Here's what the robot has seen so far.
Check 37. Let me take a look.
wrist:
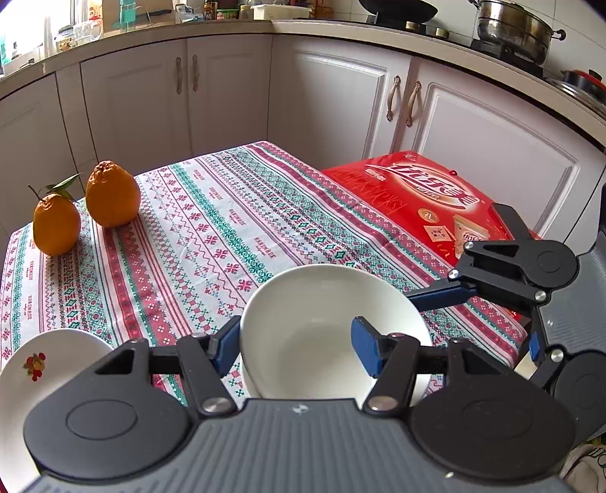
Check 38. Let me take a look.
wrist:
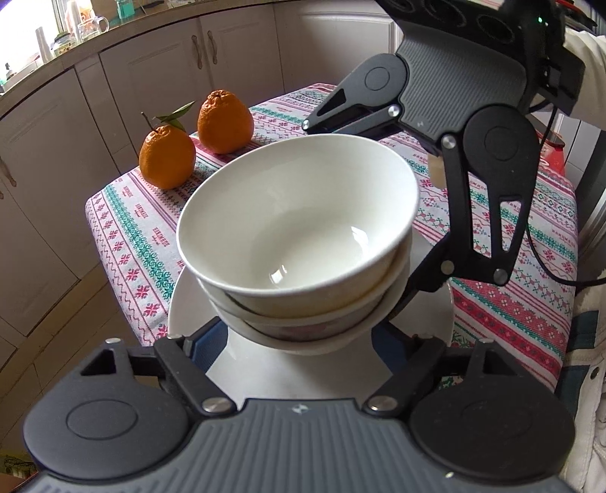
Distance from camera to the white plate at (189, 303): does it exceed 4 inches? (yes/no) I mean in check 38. yes
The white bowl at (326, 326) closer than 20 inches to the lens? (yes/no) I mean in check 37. yes
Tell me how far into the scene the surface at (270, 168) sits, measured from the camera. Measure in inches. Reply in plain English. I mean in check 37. The camera sees the surface at (270, 168) at a depth of 18.9 inches.
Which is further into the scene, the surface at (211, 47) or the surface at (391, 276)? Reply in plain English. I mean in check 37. Depth comparison of the surface at (211, 47) and the surface at (391, 276): the farther is the surface at (211, 47).
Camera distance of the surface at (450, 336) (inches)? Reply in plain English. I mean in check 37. The distance from the camera to the surface at (450, 336) is 10.4 inches.
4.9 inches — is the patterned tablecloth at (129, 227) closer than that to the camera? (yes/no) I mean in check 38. no
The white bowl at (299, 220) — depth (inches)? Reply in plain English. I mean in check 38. The distance between the lens and the white bowl at (299, 220) is 6.3 inches.
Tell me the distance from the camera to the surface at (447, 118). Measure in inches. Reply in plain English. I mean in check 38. The photo places the surface at (447, 118) at a depth of 4.7 inches.
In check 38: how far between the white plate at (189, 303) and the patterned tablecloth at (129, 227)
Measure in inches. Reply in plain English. The vector from the white plate at (189, 303) to the patterned tablecloth at (129, 227) has a length of 7.1 inches.
